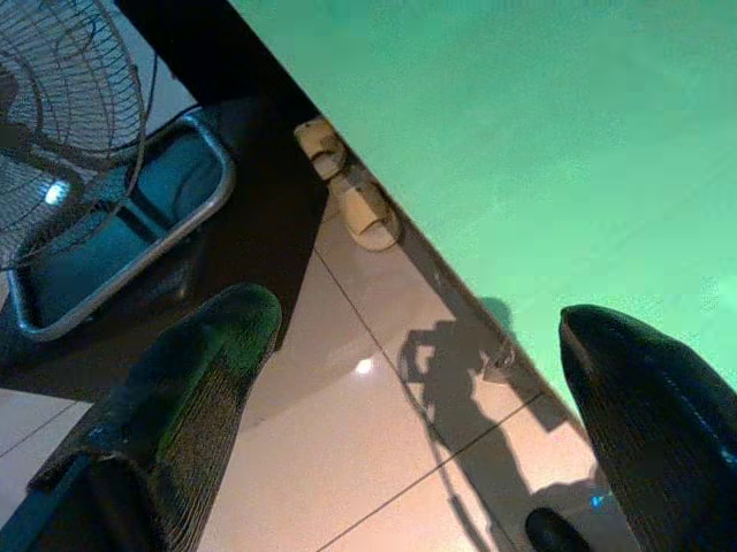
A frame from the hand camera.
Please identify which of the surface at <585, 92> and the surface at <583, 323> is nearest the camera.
the surface at <583, 323>
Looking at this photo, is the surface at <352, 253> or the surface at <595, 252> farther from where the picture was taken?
the surface at <352, 253>
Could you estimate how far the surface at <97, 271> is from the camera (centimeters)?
approximately 66.1 centimetres
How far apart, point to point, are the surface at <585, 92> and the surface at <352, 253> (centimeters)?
approximately 63.6 centimetres
